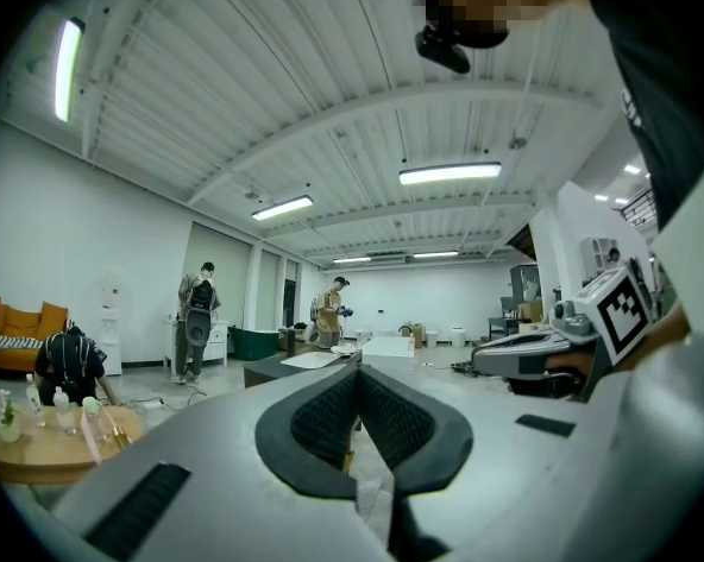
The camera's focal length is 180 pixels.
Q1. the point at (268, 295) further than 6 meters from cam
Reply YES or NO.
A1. NO

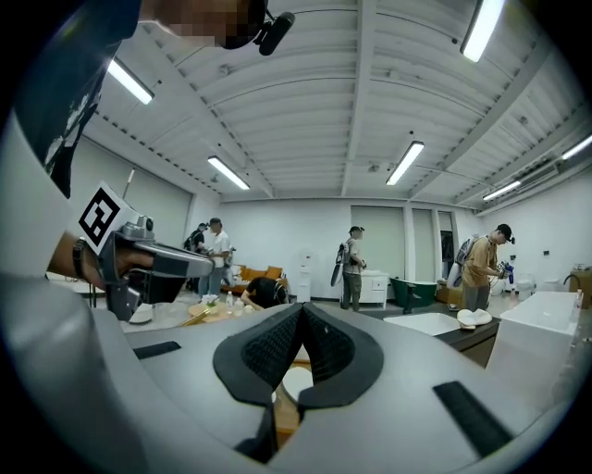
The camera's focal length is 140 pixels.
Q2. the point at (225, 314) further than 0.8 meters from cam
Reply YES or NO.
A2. YES

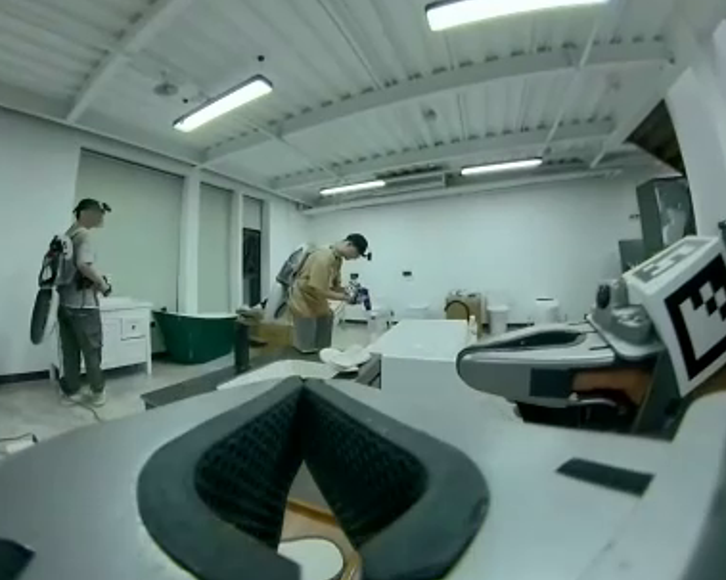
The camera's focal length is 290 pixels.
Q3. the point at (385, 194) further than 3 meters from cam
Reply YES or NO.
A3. YES

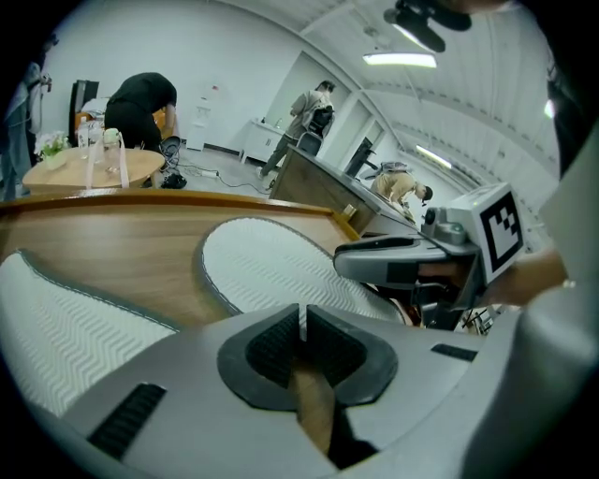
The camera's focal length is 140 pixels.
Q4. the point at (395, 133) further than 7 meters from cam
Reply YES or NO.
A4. NO

